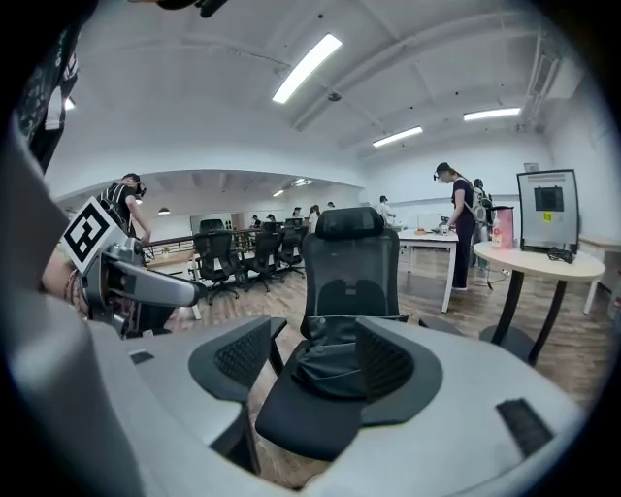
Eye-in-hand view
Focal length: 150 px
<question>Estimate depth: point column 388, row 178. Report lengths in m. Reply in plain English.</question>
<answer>In camera coordinates, point column 388, row 178 has a depth of 4.286 meters.</answer>
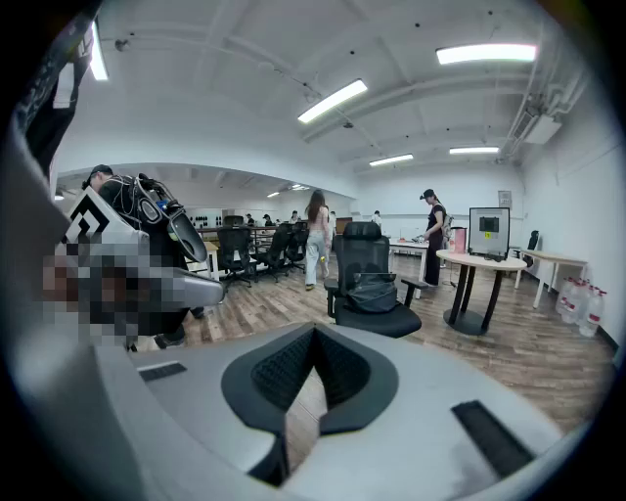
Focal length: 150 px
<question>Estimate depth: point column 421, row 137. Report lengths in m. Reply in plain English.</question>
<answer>In camera coordinates, point column 421, row 137 has a depth of 2.915 meters.</answer>
